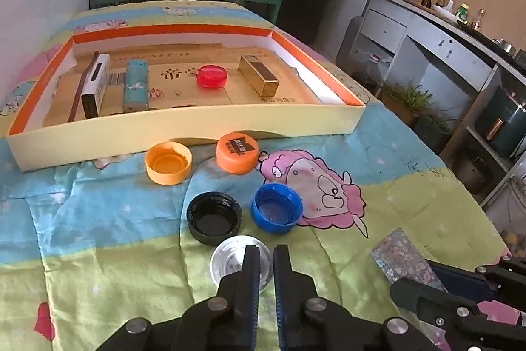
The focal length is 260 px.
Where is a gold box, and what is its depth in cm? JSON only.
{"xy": [259, 81], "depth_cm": 25.0}
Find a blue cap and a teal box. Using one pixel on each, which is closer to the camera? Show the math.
Blue cap: pixel (276, 209), depth ≈ 16.1 cm
Teal box: pixel (136, 87), depth ≈ 19.7 cm
Comparison: 16.1 < 19.7
Answer: blue cap
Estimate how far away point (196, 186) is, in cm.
16.2
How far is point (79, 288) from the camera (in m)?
0.10
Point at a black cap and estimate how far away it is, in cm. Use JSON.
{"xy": [214, 218], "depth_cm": 14.3}
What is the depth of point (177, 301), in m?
0.11
